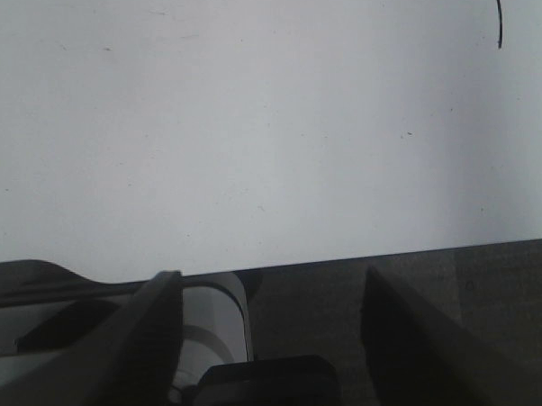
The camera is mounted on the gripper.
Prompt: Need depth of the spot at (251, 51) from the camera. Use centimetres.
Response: About 30.4 cm

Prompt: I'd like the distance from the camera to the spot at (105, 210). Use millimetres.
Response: About 324 mm

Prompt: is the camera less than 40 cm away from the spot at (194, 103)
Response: Yes

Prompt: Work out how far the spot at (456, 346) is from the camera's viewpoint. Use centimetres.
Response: About 8.1 cm

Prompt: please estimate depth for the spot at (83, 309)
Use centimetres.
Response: About 33.5 cm

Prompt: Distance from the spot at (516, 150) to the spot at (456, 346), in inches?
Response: About 11.1 in

